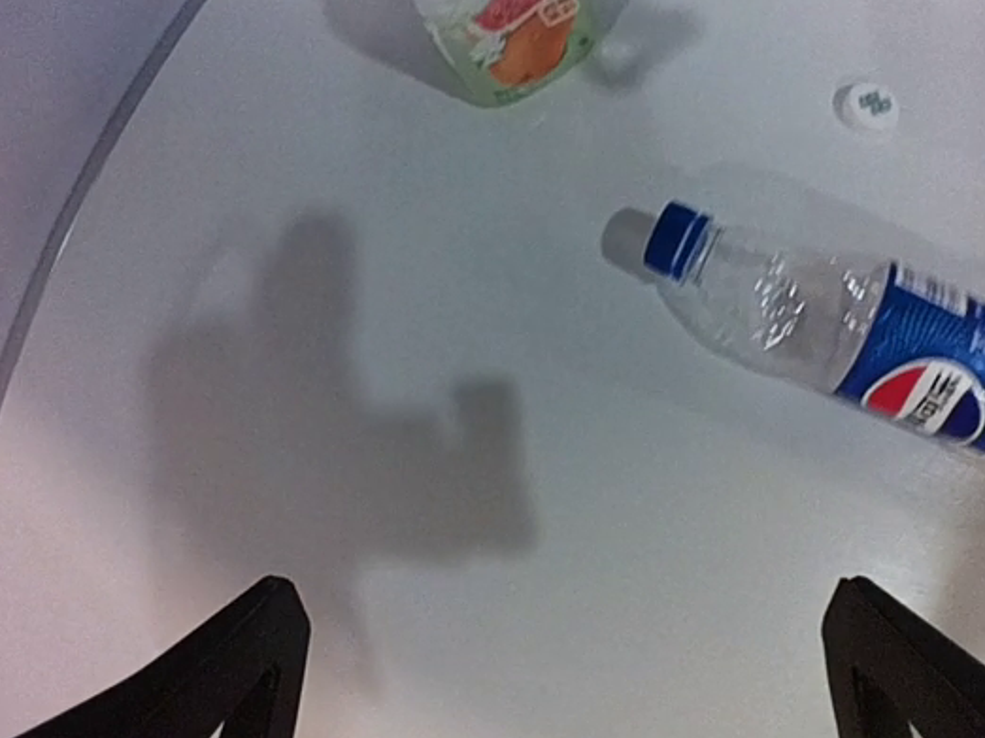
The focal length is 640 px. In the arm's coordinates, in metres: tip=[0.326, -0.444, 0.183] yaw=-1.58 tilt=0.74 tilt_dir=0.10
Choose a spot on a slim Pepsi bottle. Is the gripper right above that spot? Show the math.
Slim Pepsi bottle: at (868, 352)
Going straight down, the gripper lands at: (603, 534)
Error right in the image ≈ 0.102 m
Error up in the image ≈ 0.067 m
Image right, in the arm's axes = (cos(yaw), sin(yaw)) = (cos(-1.58), sin(-1.58)) = (-0.009, -1.000)
Image up, in the arm's axes = (-sin(yaw), cos(yaw)) = (1.000, -0.009)
Move = error right × image right + error up × image up = 0.102 × (-0.009, -1.000) + 0.067 × (1.000, -0.009) = (0.066, -0.103) m
Goal = tip + move = (0.326, -0.444) + (0.066, -0.103) = (0.392, -0.547) m
Length of the move = √(0.066² + (-0.103)²) = 0.122 m
Lined up (within 0.02 m)? 0.122 ≥ 0.02, so no
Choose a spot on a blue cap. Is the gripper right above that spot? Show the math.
Blue cap: at (678, 236)
Going straight down, the gripper lands at: (603, 534)
Error right in the image ≈ 0.032 m
Error up in the image ≈ 0.119 m
Image right, in the arm's axes = (cos(yaw), sin(yaw)) = (cos(-1.58), sin(-1.58)) = (-0.009, -1.000)
Image up, in the arm's axes = (-sin(yaw), cos(yaw)) = (1.000, -0.009)
Move = error right × image right + error up × image up = 0.032 × (-0.009, -1.000) + 0.119 × (1.000, -0.009) = (0.119, -0.033) m
Goal = tip + move = (0.326, -0.444) + (0.119, -0.033) = (0.445, -0.477) m
Length of the move = √(0.119² + (-0.033)²) = 0.123 m
Lined up (within 0.02 m)? 0.123 ≥ 0.02, so no
